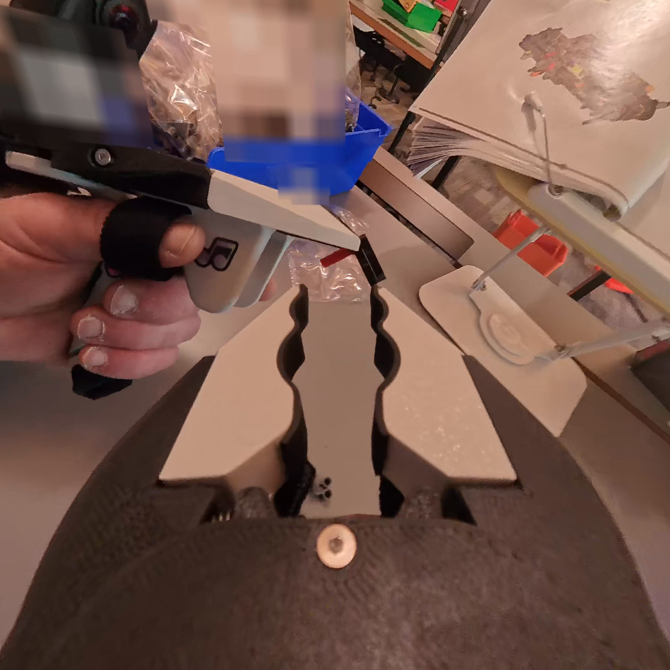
Nearer to camera: pixel (405, 18), or pixel (233, 427)? pixel (233, 427)
Nearer to camera: pixel (10, 255), or pixel (521, 290)? pixel (10, 255)
Nearer to camera: pixel (667, 466), or pixel (363, 58)? pixel (667, 466)
Can you tell how far pixel (556, 345) is from the camera? (in millimeters) Digits only. 458
In three-dimensional space, how far apart are pixel (10, 255) and pixel (667, 466)? (in millimeters) Digits only. 639
Now find how far pixel (233, 427) is from pixel (556, 345). (in millimeters) Digits only. 512
Checking: how far is pixel (405, 18) from pixel (363, 58)? (in millimeters) Digits only. 602
